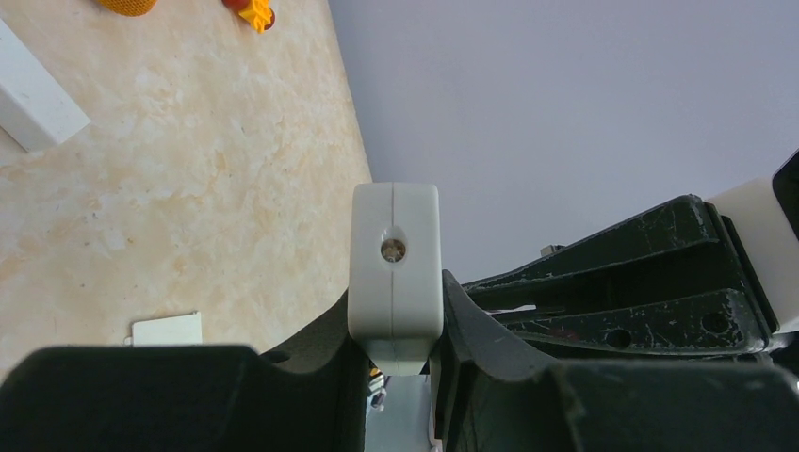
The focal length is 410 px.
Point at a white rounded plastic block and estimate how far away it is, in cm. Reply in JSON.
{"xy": [395, 298], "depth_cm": 8.5}
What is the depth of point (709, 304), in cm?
14.8
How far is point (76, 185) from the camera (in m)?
0.252
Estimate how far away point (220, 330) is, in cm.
35.2
